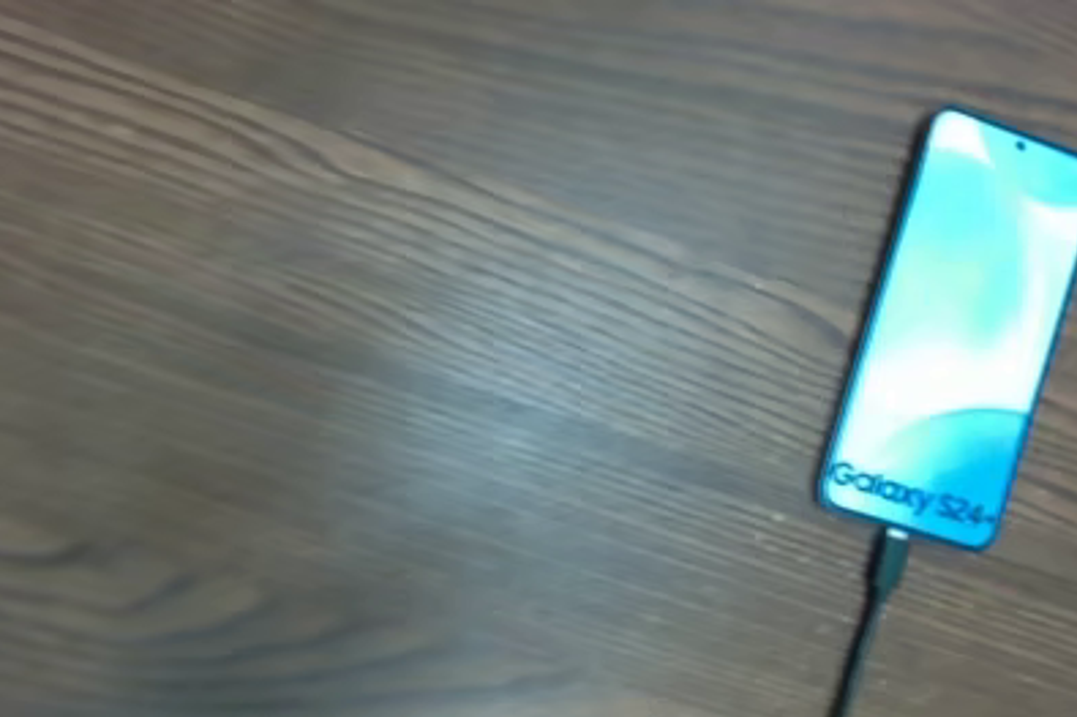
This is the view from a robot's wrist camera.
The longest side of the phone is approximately 15.5 centimetres.
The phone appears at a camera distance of 33.7 centimetres.
